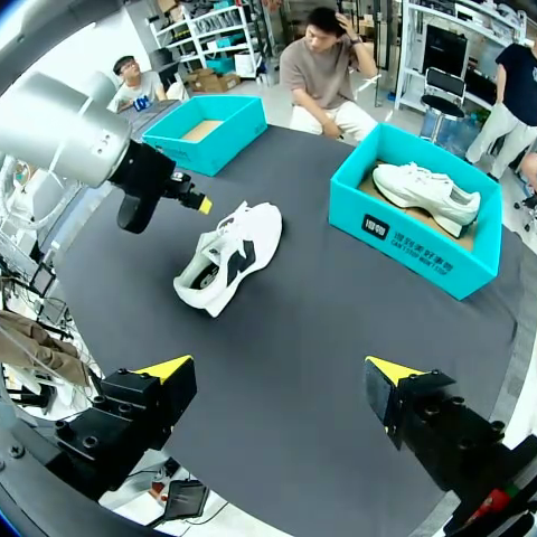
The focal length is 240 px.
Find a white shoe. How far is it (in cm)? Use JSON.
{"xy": [242, 246], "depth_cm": 46.5}
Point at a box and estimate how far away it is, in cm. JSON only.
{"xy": [238, 112], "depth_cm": 59.0}
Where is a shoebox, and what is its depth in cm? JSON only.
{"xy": [460, 265], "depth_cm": 34.9}
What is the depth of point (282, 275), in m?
0.50
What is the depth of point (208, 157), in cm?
61.0
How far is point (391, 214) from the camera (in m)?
0.39
